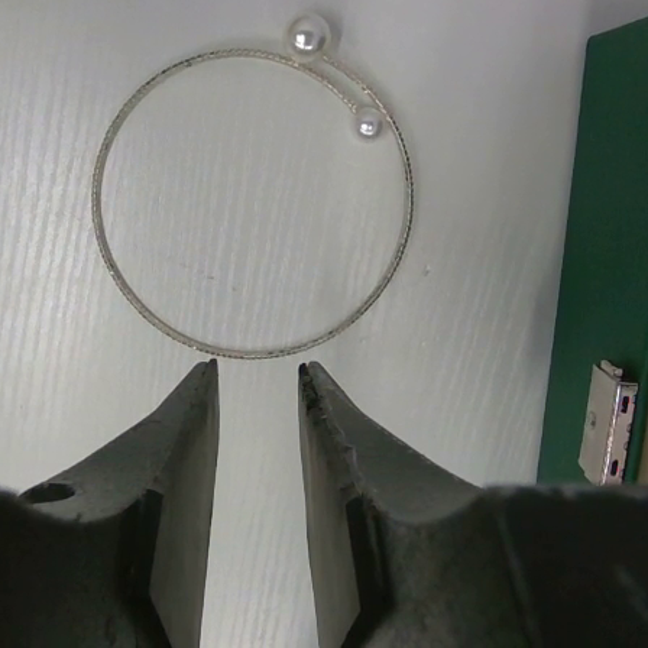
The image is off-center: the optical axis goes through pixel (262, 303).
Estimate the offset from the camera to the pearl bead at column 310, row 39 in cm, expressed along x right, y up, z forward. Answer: (1.5, 8.4, 19.8)
